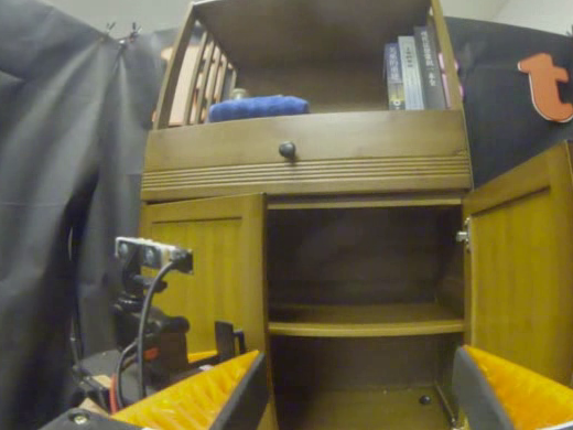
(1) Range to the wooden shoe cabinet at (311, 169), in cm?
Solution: About 52.4 cm
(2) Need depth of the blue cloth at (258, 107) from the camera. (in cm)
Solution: About 59.4 cm
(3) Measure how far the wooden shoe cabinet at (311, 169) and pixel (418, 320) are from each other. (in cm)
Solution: About 33.6 cm
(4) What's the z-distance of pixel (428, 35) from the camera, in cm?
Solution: About 63.7 cm
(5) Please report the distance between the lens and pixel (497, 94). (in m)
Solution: About 0.864 m
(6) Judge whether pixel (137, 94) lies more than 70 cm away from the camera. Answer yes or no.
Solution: Yes
